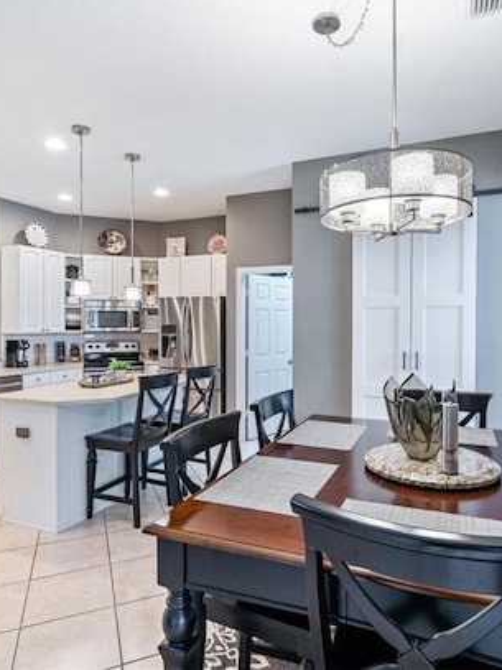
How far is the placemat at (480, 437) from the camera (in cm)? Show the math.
Edges: (459, 435), (496, 439)
True size ≈ 17.5 cm
Size in the image = √((496 − 459)² + (439 − 435)²) = 37 px
Focal length ≈ 470 px
Distance from the camera = focal length × true size ÷ size in the image = 470 × 17.5 ÷ 37 = 222.3 cm
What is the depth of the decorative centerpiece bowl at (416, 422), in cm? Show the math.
Edges: (409, 373), (427, 461)
True size ≈ 33.1 cm
Size in the image = √((427 − 409)² + (461 − 373)²) = 90 px
Distance from the camera = focal length × true size ÷ size in the image = 470 × 33.1 ÷ 90 = 172.9 cm
